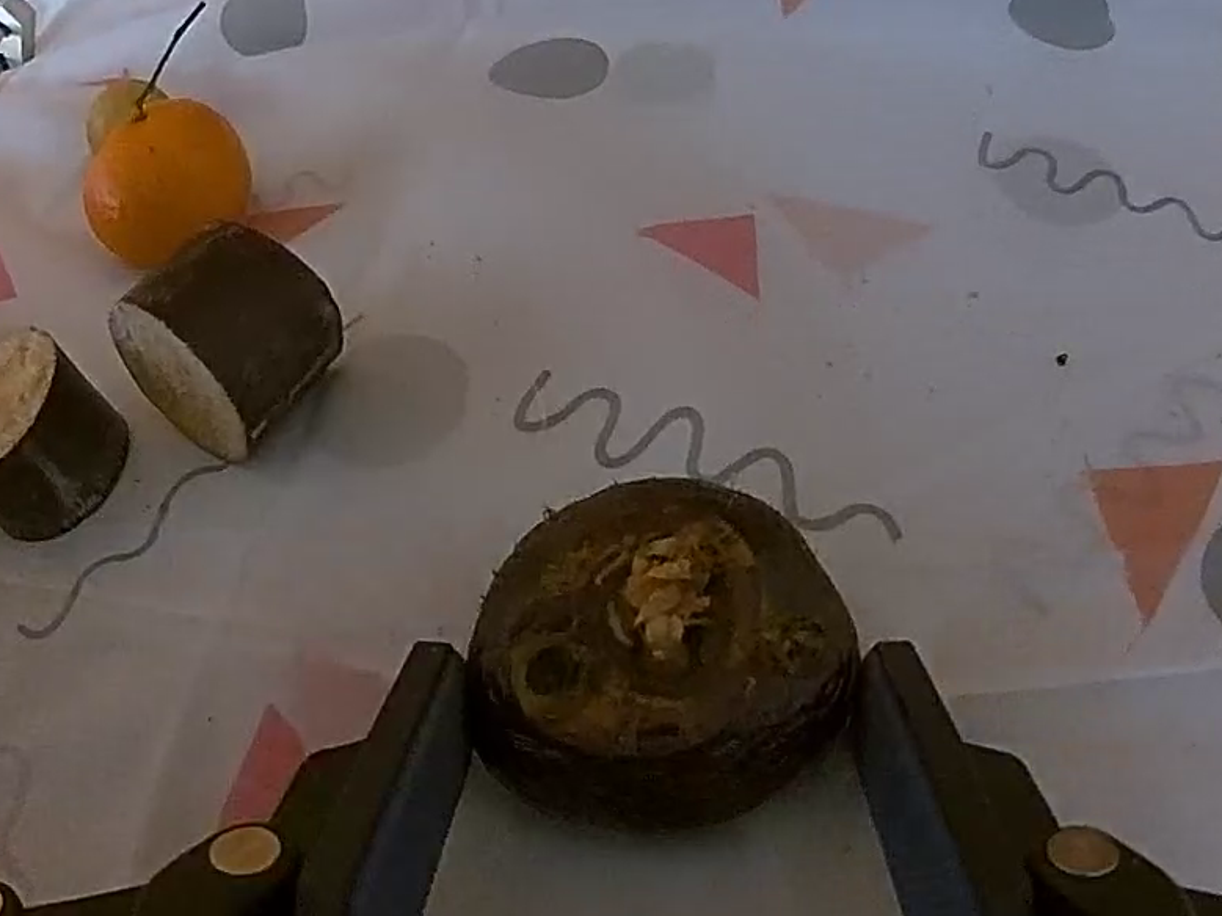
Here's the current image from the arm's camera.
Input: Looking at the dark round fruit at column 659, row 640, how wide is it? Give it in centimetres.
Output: Approximately 4.5 cm.
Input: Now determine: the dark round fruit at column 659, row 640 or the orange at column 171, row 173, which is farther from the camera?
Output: The orange.
